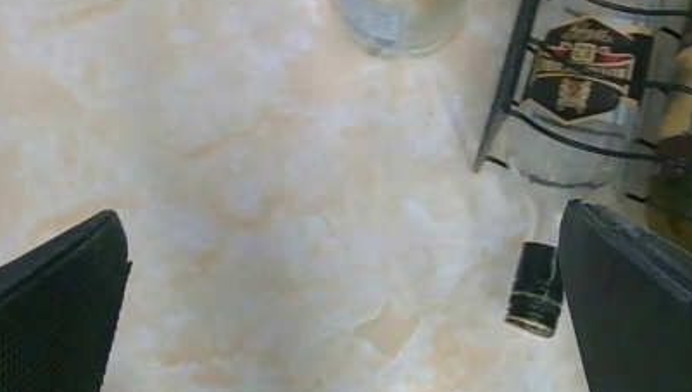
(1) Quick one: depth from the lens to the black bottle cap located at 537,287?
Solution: About 16.5 inches.
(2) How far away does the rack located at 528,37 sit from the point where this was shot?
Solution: About 14.9 inches.
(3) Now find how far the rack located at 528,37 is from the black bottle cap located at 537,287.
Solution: About 5.5 inches.
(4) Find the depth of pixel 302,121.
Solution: About 19.9 inches.
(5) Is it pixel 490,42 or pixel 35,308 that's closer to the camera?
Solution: Pixel 35,308.
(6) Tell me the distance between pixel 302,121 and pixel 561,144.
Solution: About 6.8 inches.
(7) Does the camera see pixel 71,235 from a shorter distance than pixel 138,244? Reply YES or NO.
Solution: YES.
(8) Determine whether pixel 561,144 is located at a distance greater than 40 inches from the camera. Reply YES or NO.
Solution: NO.
